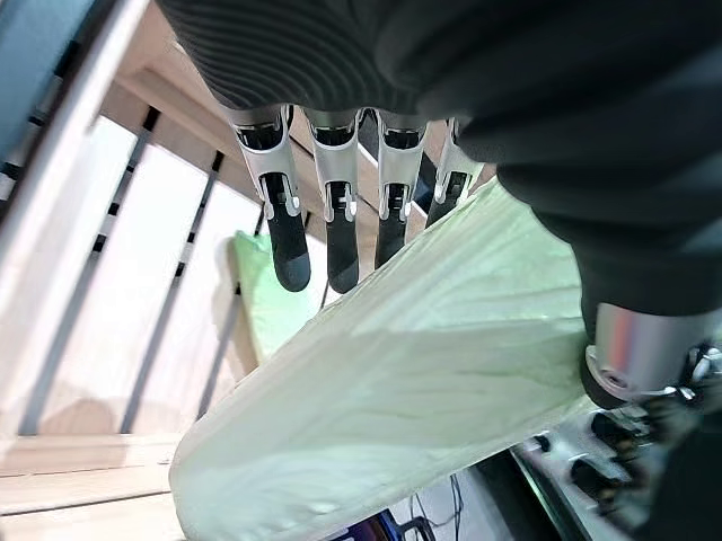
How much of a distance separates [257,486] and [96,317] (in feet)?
1.04

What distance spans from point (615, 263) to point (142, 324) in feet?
1.43

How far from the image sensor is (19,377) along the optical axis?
1.019 feet

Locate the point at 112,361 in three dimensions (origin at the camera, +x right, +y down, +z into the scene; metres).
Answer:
(-0.266, 0.070, 0.369)

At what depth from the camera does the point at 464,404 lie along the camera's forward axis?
11.4 cm

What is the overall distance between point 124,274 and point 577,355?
16.37 inches

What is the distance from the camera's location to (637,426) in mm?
155

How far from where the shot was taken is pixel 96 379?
0.36m

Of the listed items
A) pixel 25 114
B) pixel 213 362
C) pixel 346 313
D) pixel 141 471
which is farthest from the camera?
pixel 213 362

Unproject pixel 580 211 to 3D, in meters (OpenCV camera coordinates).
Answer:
(0.037, -0.014, 0.062)

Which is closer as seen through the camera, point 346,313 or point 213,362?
point 346,313

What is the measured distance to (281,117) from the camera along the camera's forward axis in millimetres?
111

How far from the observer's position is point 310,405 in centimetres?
12.5

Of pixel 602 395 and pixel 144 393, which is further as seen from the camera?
pixel 144 393

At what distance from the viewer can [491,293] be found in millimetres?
108

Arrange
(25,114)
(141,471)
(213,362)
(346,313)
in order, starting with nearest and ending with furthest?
1. (346,313)
2. (25,114)
3. (141,471)
4. (213,362)

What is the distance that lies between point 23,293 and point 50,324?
3.4 cm

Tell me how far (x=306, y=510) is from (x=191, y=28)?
0.15 meters

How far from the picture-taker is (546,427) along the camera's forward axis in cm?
11.9

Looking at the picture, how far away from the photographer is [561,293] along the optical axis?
10.6 centimetres

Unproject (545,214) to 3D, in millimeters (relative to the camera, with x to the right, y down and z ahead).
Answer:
(34, -15, 69)

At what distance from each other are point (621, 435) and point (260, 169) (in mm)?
188

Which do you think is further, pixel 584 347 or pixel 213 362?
pixel 213 362
